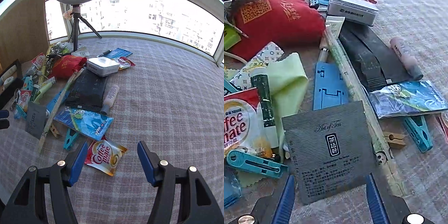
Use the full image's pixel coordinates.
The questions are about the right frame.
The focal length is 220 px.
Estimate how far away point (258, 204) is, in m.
0.09
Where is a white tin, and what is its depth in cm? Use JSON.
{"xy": [352, 8], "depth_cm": 26.3}
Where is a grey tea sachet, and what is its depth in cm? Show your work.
Pixel: (329, 150)
Opposite edges: (320, 109), (340, 192)
Span in the image = √((340 - 320)² + (192 - 109)²) = 85 px
Real span ≈ 7.2 cm
Distance from the camera = focal length · real span / span in the image = 220 · 7.2 / 85 = 18.6 cm
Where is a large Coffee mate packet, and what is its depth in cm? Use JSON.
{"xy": [226, 125], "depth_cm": 16.1}
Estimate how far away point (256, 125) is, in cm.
16.9
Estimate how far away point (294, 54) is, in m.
0.20
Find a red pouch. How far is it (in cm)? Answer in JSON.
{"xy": [277, 17], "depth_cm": 22.0}
